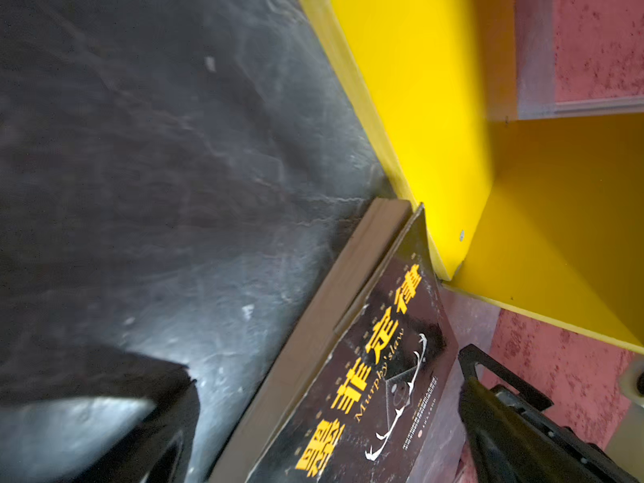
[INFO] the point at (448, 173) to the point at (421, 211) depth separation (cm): 4.4
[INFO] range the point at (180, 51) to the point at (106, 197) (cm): 4.2
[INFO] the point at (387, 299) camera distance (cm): 14.4
